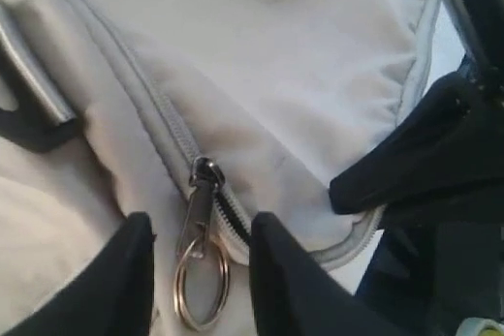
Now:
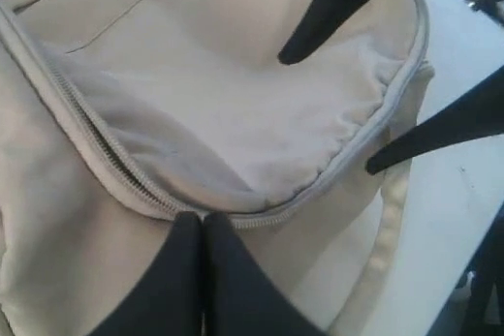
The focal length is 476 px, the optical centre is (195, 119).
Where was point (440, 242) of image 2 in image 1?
hidden
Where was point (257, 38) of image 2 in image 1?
out of view
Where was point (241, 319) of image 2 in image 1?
on the gripper
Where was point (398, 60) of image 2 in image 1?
[420, 0]
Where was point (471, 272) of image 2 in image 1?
hidden
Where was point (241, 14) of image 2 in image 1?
out of view
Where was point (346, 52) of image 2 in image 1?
out of view
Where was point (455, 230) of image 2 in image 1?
hidden
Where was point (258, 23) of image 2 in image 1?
out of view
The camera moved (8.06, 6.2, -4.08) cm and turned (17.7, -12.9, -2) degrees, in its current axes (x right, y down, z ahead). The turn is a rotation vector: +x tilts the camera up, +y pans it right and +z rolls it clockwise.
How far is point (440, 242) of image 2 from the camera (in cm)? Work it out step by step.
In image 1: hidden, so can't triangulate
Depth by eye ≈ 41.3 cm
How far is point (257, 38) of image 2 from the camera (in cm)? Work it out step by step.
In image 1: out of view, so can't triangulate
Depth by eye ≈ 37.7 cm
